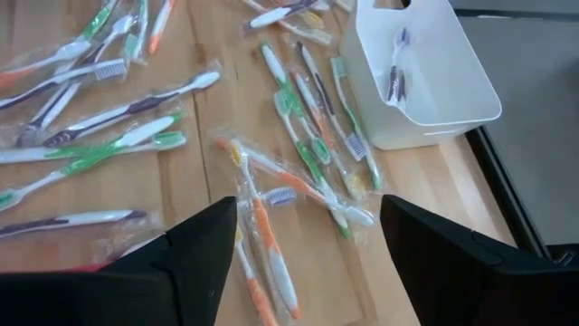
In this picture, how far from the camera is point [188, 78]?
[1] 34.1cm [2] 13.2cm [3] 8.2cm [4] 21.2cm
[1]

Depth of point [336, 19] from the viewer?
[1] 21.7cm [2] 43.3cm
[2]

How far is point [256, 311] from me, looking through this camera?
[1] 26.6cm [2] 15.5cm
[1]

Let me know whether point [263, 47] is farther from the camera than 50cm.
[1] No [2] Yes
[1]

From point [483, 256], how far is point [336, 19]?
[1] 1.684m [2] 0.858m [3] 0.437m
[3]

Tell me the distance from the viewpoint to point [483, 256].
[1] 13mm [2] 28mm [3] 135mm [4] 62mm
[4]

